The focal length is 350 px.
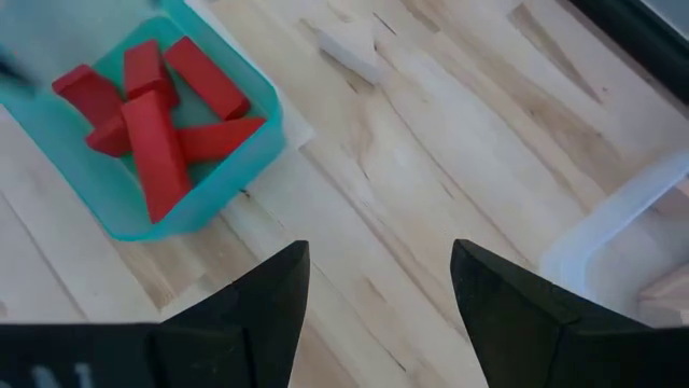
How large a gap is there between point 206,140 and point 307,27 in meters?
0.13

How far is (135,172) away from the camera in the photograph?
0.882 ft

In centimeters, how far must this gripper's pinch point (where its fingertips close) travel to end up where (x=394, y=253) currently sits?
14.8

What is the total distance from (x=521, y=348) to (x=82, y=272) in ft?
1.00

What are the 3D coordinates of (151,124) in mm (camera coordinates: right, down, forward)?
(-139, -50, 240)

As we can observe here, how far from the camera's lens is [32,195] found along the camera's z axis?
0.887ft

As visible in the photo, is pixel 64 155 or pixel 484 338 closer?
pixel 484 338

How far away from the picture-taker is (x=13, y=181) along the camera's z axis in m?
0.27

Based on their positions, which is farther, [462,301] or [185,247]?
[185,247]

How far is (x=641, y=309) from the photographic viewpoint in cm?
22.4

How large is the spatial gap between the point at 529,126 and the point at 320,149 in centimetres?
16.2

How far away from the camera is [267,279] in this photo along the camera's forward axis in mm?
76

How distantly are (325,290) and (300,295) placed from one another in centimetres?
16.4

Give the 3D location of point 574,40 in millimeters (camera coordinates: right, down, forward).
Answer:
(180, -125, 277)

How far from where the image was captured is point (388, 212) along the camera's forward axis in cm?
25.9

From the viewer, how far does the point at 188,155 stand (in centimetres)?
25.4

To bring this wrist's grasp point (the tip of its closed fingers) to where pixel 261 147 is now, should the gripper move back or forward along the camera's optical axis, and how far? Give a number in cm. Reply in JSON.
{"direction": "forward", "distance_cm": 11.5}

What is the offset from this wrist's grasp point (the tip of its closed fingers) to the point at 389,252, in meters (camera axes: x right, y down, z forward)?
(0.017, 0.023, 0.145)

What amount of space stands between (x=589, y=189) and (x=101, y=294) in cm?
37.2

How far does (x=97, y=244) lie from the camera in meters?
0.26

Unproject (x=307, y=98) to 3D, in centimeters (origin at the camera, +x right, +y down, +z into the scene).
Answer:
(-3.5, -7.7, 27.7)

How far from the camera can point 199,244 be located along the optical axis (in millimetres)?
259

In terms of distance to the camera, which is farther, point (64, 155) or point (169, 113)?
point (169, 113)

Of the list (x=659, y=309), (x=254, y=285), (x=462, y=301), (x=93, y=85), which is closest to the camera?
(x=254, y=285)

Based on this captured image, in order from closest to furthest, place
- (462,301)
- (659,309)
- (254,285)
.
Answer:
(254,285), (462,301), (659,309)

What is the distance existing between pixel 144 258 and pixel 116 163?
7.8cm

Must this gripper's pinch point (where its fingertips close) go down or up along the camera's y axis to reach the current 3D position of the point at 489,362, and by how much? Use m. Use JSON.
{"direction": "down", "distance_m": 0.021}
